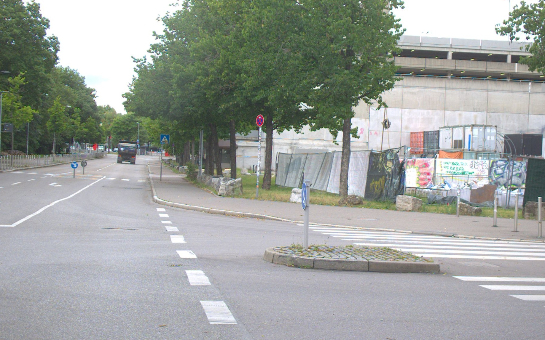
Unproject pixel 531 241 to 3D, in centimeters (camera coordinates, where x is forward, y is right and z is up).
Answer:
(2212, 565, -156)

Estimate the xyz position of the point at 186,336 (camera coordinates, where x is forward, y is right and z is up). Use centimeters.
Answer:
(864, -73, -141)

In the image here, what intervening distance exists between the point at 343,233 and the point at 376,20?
597 inches

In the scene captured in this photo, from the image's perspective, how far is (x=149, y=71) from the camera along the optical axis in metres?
53.4

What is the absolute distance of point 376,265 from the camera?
46.3 feet

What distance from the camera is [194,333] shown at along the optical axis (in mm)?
8755

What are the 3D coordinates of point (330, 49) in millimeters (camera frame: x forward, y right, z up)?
(35883, 2049, 4247)

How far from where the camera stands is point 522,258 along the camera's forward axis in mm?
17721

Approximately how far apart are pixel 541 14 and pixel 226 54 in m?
17.6

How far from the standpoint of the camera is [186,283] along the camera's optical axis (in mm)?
12490

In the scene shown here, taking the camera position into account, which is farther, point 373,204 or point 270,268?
point 373,204

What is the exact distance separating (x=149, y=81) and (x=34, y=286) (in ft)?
132

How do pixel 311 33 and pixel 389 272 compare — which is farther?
pixel 311 33

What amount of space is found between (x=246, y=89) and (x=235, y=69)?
994mm

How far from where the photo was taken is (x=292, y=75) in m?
37.3

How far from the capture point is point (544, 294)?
1232 centimetres

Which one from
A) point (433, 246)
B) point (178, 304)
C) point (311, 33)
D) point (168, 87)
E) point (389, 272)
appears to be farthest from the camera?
point (168, 87)

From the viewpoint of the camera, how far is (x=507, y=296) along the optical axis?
12.0 m

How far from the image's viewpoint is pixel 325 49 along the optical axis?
34.9m

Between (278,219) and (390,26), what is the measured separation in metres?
10.7

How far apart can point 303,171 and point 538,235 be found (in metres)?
30.0

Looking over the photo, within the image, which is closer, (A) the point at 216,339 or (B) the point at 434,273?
(A) the point at 216,339

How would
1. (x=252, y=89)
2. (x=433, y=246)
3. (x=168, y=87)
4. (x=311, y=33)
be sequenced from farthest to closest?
(x=168, y=87) > (x=252, y=89) > (x=311, y=33) > (x=433, y=246)
